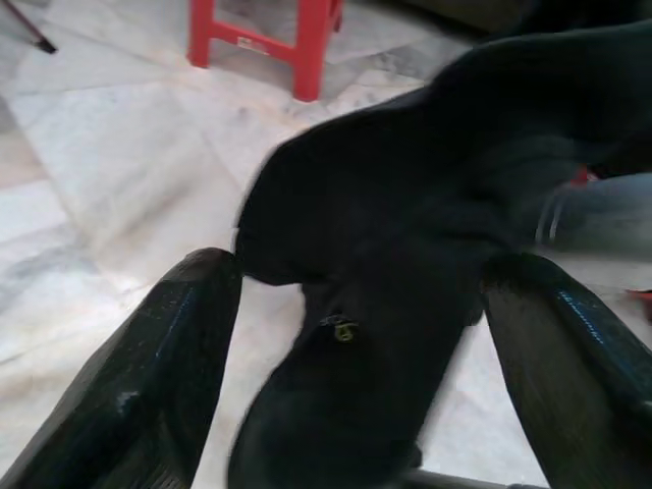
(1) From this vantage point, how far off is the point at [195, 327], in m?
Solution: Roughly 0.068 m.
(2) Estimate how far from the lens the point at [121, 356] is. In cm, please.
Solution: Its depth is about 5.9 cm.
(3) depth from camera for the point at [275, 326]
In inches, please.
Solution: About 31.9 in from the camera.
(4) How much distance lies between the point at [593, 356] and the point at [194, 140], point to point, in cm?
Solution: About 95.2 cm.
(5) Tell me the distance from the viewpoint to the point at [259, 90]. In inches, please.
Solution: It's roughly 39.8 in from the lens.
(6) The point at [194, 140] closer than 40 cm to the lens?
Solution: No
